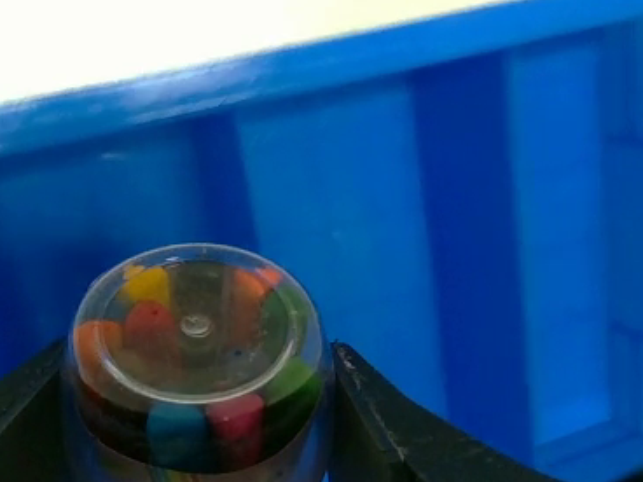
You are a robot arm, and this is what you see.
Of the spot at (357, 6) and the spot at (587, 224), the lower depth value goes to the spot at (357, 6).
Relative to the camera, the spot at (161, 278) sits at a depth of 13.3 centimeters.
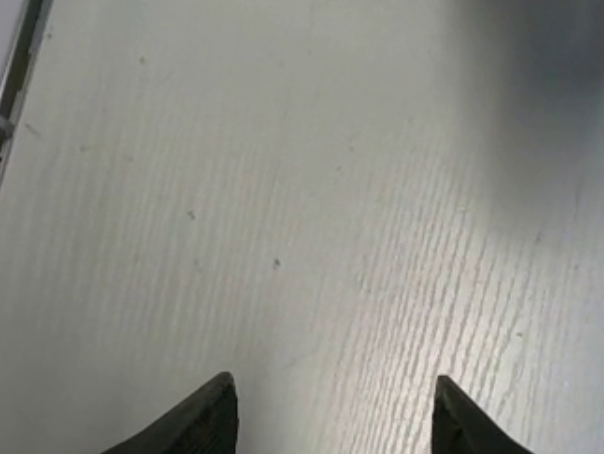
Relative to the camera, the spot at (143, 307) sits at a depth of 26.4 centimeters.
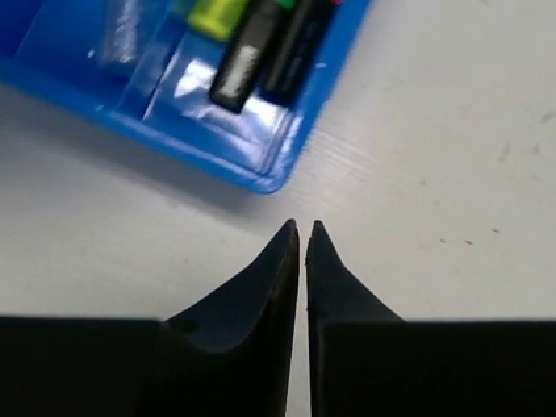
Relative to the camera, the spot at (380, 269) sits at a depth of 33.7 centimeters.
